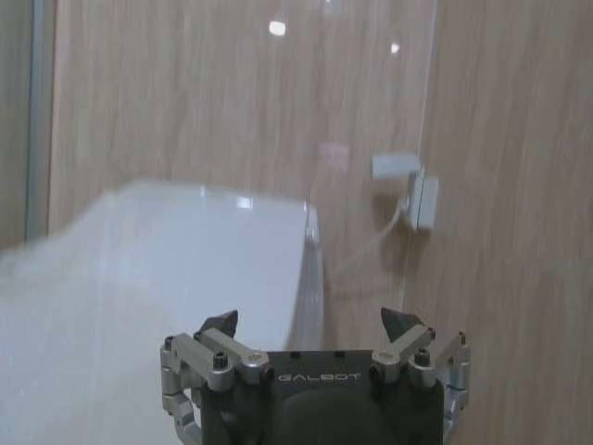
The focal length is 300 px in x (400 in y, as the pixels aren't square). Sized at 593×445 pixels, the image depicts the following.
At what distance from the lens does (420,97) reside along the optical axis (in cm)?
81.8

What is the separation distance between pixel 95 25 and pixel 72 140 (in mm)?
247

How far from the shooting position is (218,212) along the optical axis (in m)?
0.524

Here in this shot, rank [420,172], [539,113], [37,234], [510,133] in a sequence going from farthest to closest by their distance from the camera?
[37,234] → [420,172] → [510,133] → [539,113]

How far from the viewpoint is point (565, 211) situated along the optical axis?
0.326 metres

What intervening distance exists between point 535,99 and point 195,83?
756 mm

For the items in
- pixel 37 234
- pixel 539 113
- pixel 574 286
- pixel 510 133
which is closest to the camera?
pixel 574 286

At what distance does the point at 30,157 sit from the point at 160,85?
1.273 feet

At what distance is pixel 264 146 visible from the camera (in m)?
0.832

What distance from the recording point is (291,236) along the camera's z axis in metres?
0.491

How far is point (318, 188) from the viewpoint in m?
0.834

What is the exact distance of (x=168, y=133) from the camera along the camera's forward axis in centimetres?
82.6

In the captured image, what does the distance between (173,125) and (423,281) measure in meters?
0.716

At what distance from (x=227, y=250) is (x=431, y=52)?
70.1 cm

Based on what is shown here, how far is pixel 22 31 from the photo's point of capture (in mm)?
779

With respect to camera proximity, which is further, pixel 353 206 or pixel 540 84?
pixel 353 206

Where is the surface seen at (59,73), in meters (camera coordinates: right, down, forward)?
(-0.666, -0.313, 0.826)

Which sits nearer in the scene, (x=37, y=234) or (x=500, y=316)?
(x=500, y=316)

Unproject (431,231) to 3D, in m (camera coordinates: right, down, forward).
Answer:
(0.301, 0.011, 0.691)

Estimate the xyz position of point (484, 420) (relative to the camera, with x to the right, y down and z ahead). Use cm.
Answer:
(26.2, 20.9, 42.4)

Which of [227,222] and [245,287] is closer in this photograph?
[245,287]

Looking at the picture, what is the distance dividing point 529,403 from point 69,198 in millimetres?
1035

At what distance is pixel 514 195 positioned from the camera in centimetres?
41.4
